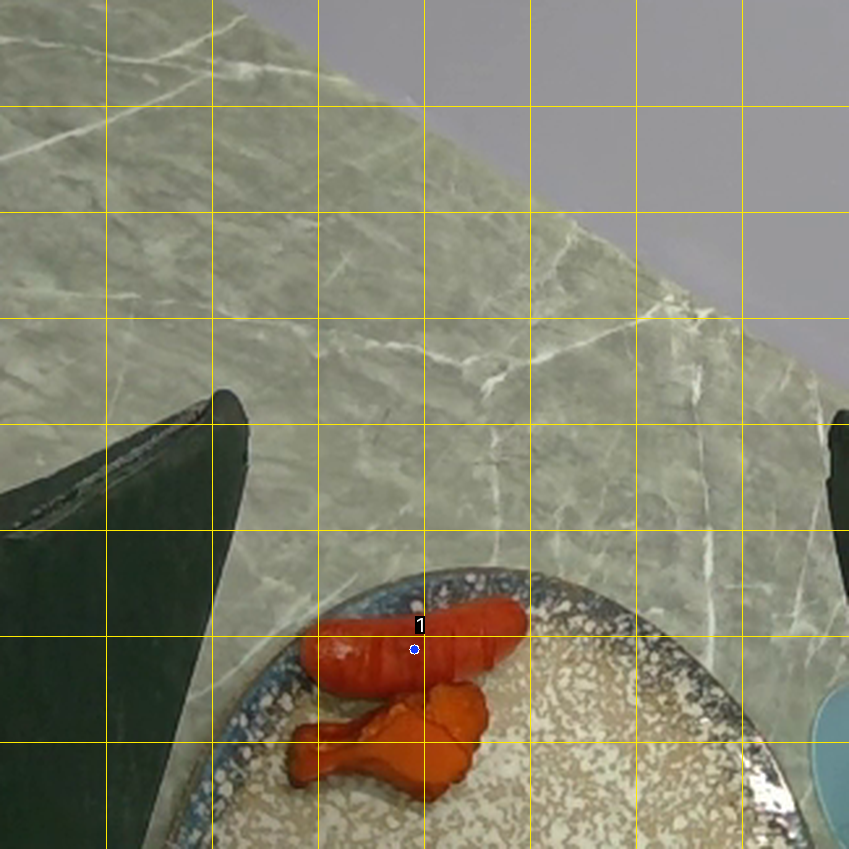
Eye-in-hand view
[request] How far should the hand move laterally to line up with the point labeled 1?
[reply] left: 2.1 in
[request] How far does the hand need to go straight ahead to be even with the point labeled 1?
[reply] 2.2 in
